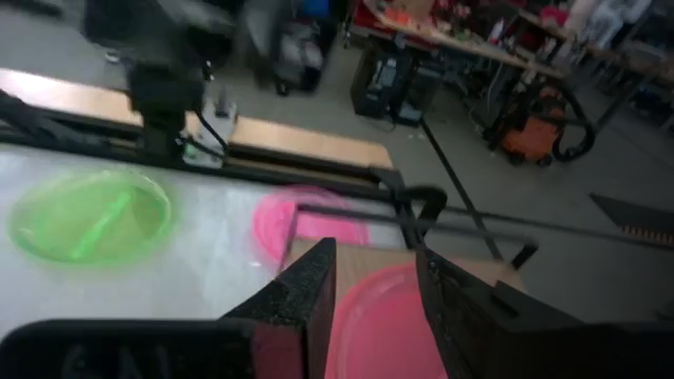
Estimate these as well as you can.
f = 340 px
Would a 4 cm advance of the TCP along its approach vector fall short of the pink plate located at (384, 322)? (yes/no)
yes

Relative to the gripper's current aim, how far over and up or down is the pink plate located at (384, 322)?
right: 1.8 cm and down: 9.7 cm

